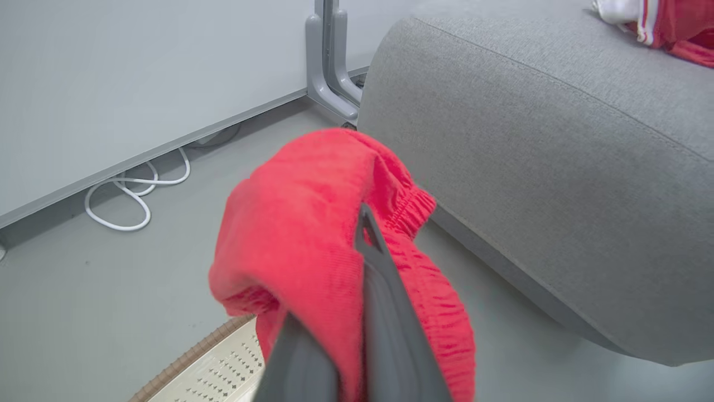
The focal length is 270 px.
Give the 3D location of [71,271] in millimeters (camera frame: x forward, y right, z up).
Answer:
(417, -465, -129)

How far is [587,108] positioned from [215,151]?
0.656 m

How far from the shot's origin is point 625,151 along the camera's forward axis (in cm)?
24.0

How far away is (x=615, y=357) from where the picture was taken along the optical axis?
40.9 centimetres

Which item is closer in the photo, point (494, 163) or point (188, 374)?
point (188, 374)

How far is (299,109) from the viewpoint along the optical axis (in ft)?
2.469

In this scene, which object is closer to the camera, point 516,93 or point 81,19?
point 516,93

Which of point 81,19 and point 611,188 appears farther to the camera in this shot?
point 81,19

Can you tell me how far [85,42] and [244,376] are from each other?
19.09 inches

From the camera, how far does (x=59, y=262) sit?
1.384 ft

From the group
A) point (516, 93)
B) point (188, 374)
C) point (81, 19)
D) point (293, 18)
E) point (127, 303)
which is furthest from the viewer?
point (293, 18)

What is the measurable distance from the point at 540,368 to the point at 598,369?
3.87 inches

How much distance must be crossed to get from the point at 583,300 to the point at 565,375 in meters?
0.167

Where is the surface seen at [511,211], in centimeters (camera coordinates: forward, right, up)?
(33.8, 19.2, -2.5)

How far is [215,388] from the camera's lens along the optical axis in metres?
0.300

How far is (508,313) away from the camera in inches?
17.53

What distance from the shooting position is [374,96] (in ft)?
1.418

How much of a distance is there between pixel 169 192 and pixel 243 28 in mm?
345

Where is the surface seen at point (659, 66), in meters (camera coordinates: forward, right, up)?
(0.261, 0.309, 0.129)

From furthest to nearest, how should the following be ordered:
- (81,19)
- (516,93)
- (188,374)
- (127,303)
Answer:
(127,303)
(81,19)
(516,93)
(188,374)

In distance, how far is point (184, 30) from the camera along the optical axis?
41.9cm

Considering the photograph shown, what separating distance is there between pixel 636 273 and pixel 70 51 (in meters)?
0.718

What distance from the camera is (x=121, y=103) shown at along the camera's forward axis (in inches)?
16.36
